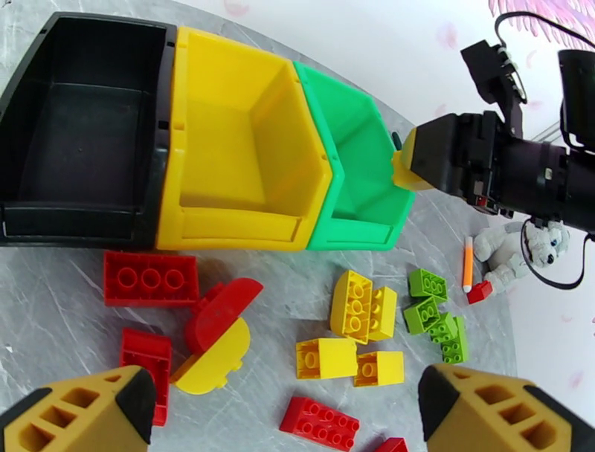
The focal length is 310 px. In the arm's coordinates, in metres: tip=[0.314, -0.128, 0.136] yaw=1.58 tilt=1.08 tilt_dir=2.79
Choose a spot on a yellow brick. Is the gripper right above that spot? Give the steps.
Yellow brick: at (320, 358)
Spot straight below the gripper: (198, 382)
Error right in the image ≈ 0.092 m
Error up in the image ≈ 0.021 m
Image right, in the arm's axes = (cos(yaw), sin(yaw)) = (cos(1.58), sin(1.58)) = (-0.009, 1.000)
Image up, in the arm's axes = (-sin(yaw), cos(yaw)) = (-1.000, -0.009)
Move = error right * image right + error up * image up = 0.092 * (-0.009, 1.000) + 0.021 * (-1.000, -0.009) = (-0.022, 0.092) m
Goal = tip + move = (0.314, -0.128) + (-0.022, 0.092) = (0.292, -0.036) m
Distance to move = sqrt((-0.022)^2 + 0.092^2) = 0.095 m
Lined up (within 0.02 m)? 0.095 >= 0.02, so no
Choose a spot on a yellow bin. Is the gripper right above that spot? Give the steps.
Yellow bin: at (248, 176)
Spot straight below the gripper: (198, 382)
Error right in the image ≈ 0.037 m
Error up in the image ≈ 0.182 m
Image right, in the arm's axes = (cos(yaw), sin(yaw)) = (cos(1.58), sin(1.58)) = (-0.009, 1.000)
Image up, in the arm's axes = (-sin(yaw), cos(yaw)) = (-1.000, -0.009)
Move = error right * image right + error up * image up = 0.037 * (-0.009, 1.000) + 0.182 * (-1.000, -0.009) = (-0.182, 0.035) m
Goal = tip + move = (0.314, -0.128) + (-0.182, 0.035) = (0.132, -0.093) m
Distance to move = sqrt((-0.182)^2 + 0.035^2) = 0.185 m
Lined up (within 0.02 m)? 0.185 >= 0.02, so no
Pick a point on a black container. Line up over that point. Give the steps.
Black container: at (85, 97)
Spot straight below the gripper: (198, 382)
Error right in the image ≈ -0.139 m
Error up in the image ≈ 0.209 m
Image right, in the arm's axes = (cos(yaw), sin(yaw)) = (cos(1.58), sin(1.58)) = (-0.009, 1.000)
Image up, in the arm's axes = (-sin(yaw), cos(yaw)) = (-1.000, -0.009)
Move = error right * image right + error up * image up = -0.139 * (-0.009, 1.000) + 0.209 * (-1.000, -0.009) = (-0.208, -0.141) m
Goal = tip + move = (0.314, -0.128) + (-0.208, -0.141) = (0.106, -0.269) m
Distance to move = sqrt((-0.208)^2 + (-0.141)^2) = 0.251 m
Lined up before moving (within 0.02 m)? 0.251 >= 0.02, so no
